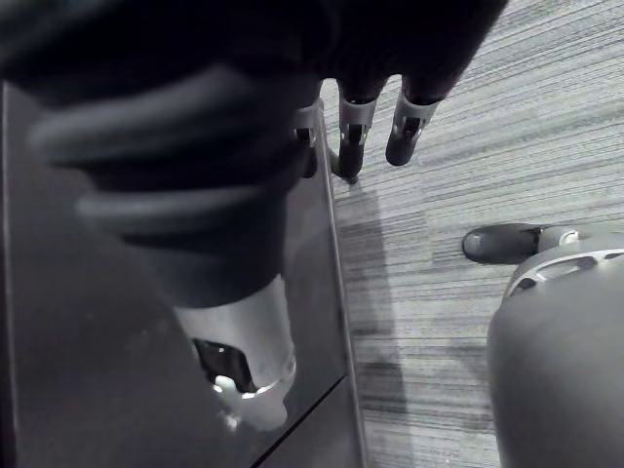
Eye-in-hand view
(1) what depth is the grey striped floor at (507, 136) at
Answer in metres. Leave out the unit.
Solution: 0.511
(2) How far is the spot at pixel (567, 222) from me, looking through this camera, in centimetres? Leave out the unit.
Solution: 47.2
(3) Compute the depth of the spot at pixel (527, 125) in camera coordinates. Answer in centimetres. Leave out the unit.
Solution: 49.9
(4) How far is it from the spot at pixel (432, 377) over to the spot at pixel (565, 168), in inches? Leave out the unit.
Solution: 16.6
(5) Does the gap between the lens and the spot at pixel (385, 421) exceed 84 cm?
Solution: no
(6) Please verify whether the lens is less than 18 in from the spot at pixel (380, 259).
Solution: no
